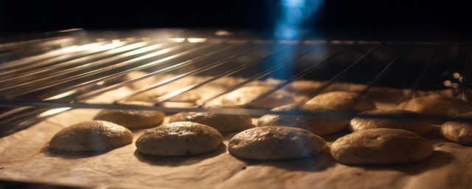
> Compute the depth of the pale dough round @ x=380, y=147 in camera coordinates. I need it in cm. Return JSON.
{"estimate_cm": 47.6}
> wondering how long the pale dough round @ x=380, y=147 is
I need it in cm. Return JSON.
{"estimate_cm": 6.9}
